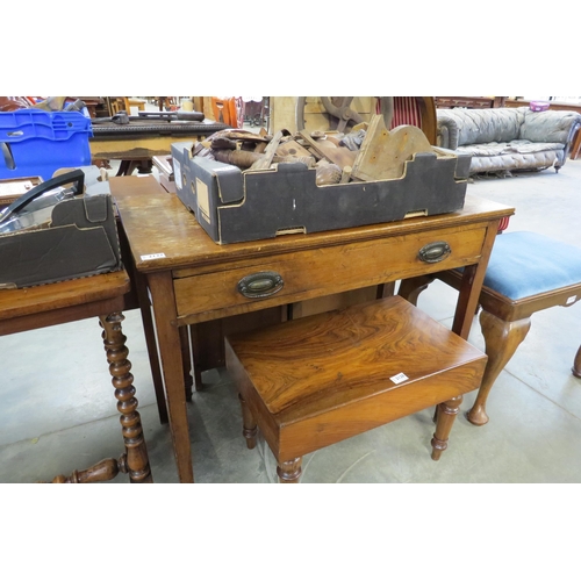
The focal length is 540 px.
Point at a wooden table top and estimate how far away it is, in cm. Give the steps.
Location: (193, 245)
Edges: (123, 228), (514, 210)
Apparent span = √((514 - 123)² + (228 - 210)²) = 391 px
Actual span ≈ 86.1 cm
Distance from the camera = focal length × actual span / apparent span = 540 × 86.1 / 391 = 118.9 cm
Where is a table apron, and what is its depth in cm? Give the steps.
Location: (324, 272)
Edges: (176, 302), (485, 237)
Apparent span = √((485 - 176)² + (302 - 237)²) = 316 px
Actual span ≈ 71.1 cm
Distance from the camera = focal length × actual span / apparent span = 540 × 71.1 / 316 = 121.5 cm
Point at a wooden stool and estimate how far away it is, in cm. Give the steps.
Location: (349, 378)
Edges: (239, 394), (483, 354)
Apparent span = √((483 - 239)² + (394 - 354)²) = 247 px
Actual span ≈ 60.2 cm
Distance from the camera = focal length × actual span / apparent span = 540 × 60.2 / 247 = 131.6 cm
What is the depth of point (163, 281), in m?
1.07
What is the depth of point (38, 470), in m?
1.53
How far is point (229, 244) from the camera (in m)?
1.11
